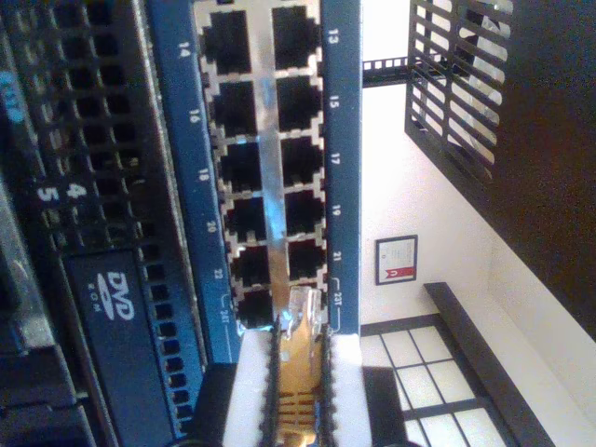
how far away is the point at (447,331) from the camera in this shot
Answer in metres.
5.04m
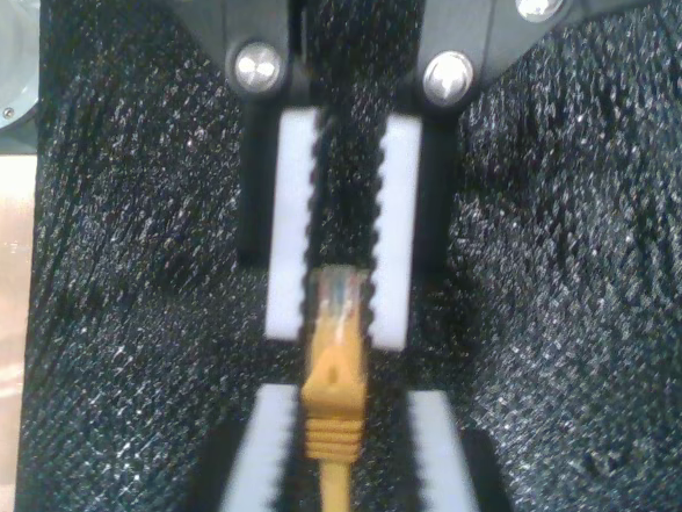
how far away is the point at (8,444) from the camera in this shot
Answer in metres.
0.48m
